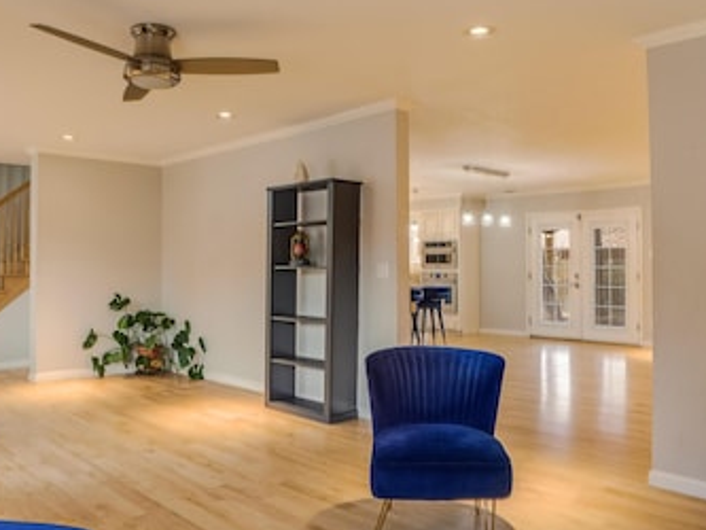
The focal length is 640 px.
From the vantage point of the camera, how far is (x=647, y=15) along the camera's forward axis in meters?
3.37

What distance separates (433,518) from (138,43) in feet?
9.75

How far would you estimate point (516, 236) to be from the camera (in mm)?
11399

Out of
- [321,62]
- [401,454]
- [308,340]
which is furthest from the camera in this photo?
[308,340]

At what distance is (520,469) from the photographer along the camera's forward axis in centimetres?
408

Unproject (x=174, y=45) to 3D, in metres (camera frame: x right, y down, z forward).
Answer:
(-1.06, -1.30, 3.76)

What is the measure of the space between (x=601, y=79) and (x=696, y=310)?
1.87 m

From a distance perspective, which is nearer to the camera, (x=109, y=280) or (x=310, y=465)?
(x=310, y=465)

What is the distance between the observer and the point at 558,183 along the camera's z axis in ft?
33.4

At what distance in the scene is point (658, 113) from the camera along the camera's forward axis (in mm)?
3688

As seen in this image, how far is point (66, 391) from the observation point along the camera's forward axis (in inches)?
257

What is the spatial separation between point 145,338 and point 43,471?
3.78 meters

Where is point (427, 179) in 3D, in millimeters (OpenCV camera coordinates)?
(1110, -1295, 9617)

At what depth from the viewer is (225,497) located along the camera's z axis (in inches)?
141

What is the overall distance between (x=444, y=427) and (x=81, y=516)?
6.29 ft

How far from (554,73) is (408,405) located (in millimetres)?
2581

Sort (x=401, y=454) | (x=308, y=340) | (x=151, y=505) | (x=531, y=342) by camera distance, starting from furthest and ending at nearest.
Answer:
(x=531, y=342) → (x=308, y=340) → (x=151, y=505) → (x=401, y=454)

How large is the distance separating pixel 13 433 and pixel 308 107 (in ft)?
11.3

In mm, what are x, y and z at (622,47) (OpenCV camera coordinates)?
(1620, -1311, 3861)

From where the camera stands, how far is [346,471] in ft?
13.2

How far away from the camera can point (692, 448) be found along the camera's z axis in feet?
11.7

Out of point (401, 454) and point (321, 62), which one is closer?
point (401, 454)

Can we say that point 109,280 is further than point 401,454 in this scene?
Yes
